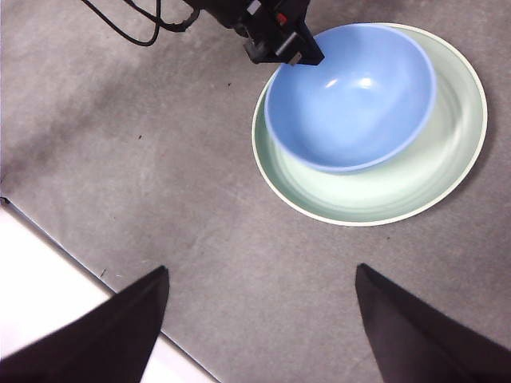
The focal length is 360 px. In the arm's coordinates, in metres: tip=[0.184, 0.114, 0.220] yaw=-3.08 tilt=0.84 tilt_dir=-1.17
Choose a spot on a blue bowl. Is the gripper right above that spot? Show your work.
Blue bowl: at (350, 96)
Going straight down, the gripper lands at: (345, 318)
Offset right in the picture: about 0.025 m
Offset up in the picture: about 0.209 m
Picture right, in the arm's axes = (cos(yaw), sin(yaw)) = (cos(-3.08), sin(-3.08)) = (-0.998, -0.062)
Picture up, in the arm's axes = (-sin(yaw), cos(yaw)) = (0.062, -0.998)
Move = offset right * picture right + offset up * picture up = 0.025 * (-0.998, -0.062) + 0.209 * (0.062, -0.998) = (-0.012, -0.210) m
Target = tip + move = (0.184, 0.114) + (-0.012, -0.210) = (0.172, -0.096) m
Length of the move = sqrt((-0.012)^2 + (-0.210)^2) = 0.210 m
Lined up (within 0.02 m)? 0.210 >= 0.02, so no
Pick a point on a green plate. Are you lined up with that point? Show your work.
Green plate: at (399, 191)
Going straight down, the gripper lands at: (345, 318)
Offset right in the picture: about 0.056 m
Offset up in the picture: about 0.102 m
Picture right, in the arm's axes = (cos(yaw), sin(yaw)) = (cos(-3.08), sin(-3.08)) = (-0.998, -0.062)
Picture up, in the arm's axes = (-sin(yaw), cos(yaw)) = (0.062, -0.998)
Move = offset right * picture right + offset up * picture up = 0.056 * (-0.998, -0.062) + 0.102 * (0.062, -0.998) = (-0.050, -0.105) m
Target = tip + move = (0.184, 0.114) + (-0.050, -0.105) = (0.134, 0.009) m
Length of the move = sqrt((-0.050)^2 + (-0.105)^2) = 0.116 m
Lined up (within 0.02 m)? 0.116 >= 0.02, so no
